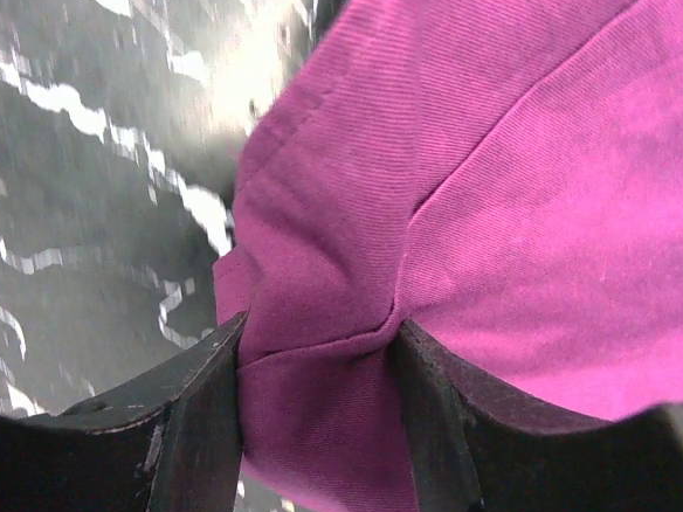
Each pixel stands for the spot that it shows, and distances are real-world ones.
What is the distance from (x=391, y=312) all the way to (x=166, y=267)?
8.8cm

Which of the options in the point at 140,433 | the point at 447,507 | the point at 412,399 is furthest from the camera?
the point at 412,399

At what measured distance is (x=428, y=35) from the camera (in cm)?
12.5

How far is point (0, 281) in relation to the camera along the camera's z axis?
0.519ft

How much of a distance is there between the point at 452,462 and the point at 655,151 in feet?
0.47

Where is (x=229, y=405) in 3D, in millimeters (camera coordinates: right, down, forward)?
(-27, 36, 108)

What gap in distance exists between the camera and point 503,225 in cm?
15.5

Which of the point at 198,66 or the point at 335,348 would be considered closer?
the point at 335,348

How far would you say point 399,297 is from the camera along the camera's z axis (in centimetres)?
14.4

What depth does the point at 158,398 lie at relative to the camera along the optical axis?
0.08m

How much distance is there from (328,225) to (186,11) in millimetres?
93

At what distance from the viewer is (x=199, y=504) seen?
8.4cm

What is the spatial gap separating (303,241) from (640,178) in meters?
0.12

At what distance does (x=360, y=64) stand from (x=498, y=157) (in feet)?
0.19

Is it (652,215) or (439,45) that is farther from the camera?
(652,215)

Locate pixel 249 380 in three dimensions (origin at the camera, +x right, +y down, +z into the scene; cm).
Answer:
(-2.5, 3.4, 12.3)

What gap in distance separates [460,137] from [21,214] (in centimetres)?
14.9

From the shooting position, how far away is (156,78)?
0.511 feet

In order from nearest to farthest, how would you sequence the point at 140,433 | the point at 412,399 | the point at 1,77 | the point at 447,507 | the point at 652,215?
the point at 140,433, the point at 447,507, the point at 412,399, the point at 1,77, the point at 652,215

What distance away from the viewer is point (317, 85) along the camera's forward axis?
12.1 cm

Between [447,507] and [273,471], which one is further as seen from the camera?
[273,471]

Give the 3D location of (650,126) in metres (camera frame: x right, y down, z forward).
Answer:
(0.106, -0.044, 0.159)

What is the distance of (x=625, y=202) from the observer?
16.5cm
